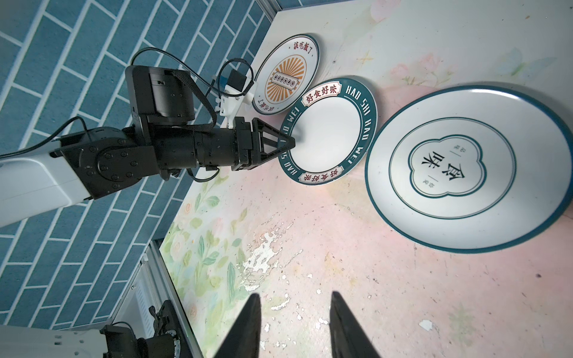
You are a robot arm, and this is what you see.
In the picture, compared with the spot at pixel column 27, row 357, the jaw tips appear higher.
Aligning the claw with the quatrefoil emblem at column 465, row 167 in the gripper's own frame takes 8 inches to the right and 0 inches up.
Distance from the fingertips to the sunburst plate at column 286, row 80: 17 inches.
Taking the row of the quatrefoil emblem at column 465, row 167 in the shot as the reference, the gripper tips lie below it.
